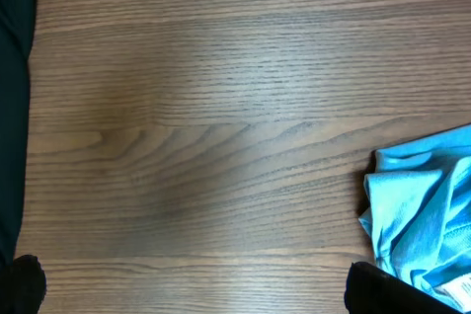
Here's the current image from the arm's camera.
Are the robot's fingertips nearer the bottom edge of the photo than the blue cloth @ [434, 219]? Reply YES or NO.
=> YES.
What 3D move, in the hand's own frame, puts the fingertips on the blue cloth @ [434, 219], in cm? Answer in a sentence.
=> You'd move 20.2 cm to the right, 9.0 cm down and 14.8 cm forward.
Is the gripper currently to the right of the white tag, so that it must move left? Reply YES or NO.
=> NO.
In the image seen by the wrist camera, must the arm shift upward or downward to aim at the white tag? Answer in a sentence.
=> Move the hand down.
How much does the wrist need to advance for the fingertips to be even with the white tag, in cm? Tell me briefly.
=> Around 13.8 cm to go.
